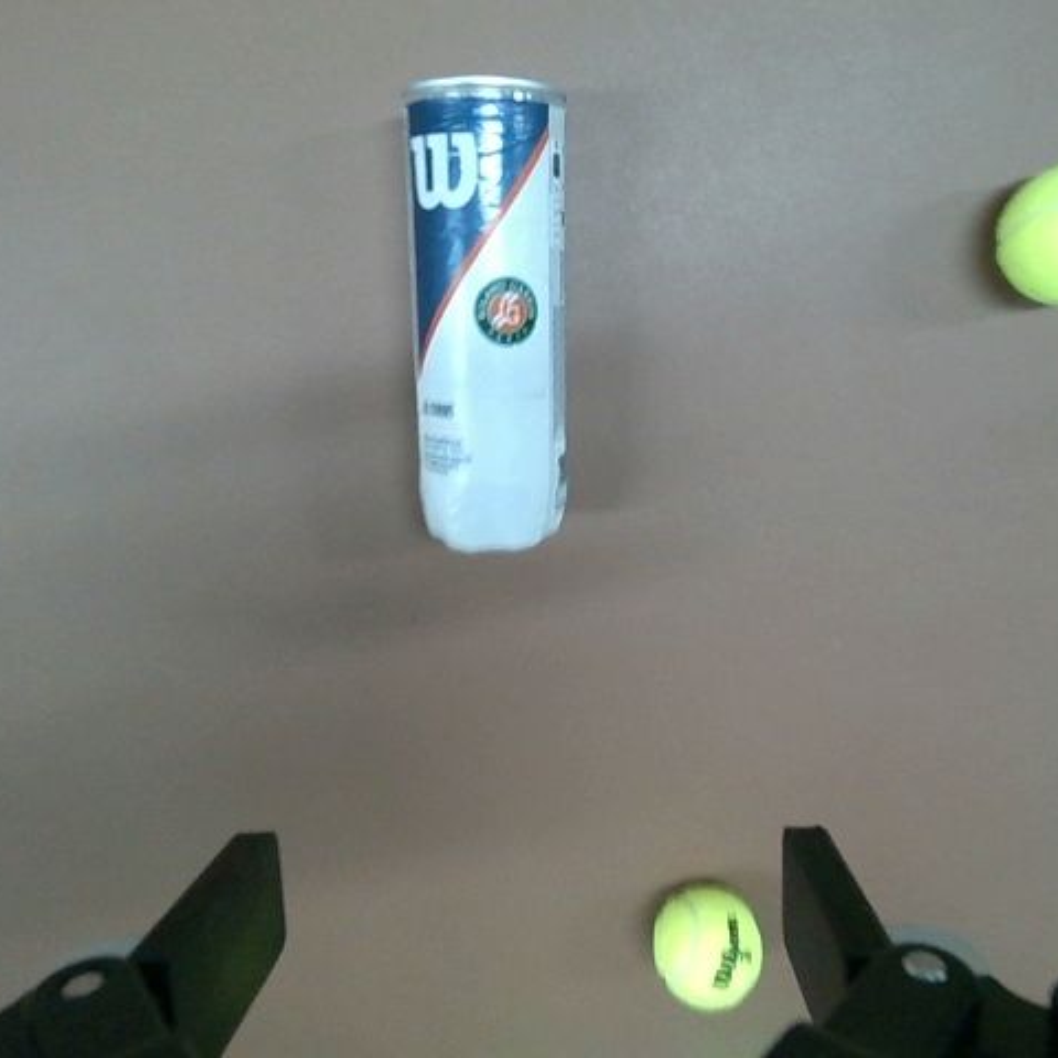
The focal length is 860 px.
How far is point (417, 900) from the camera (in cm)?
56.1
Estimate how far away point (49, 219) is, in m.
0.434
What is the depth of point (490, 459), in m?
0.402
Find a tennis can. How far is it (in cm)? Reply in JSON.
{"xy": [486, 309], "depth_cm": 38.1}
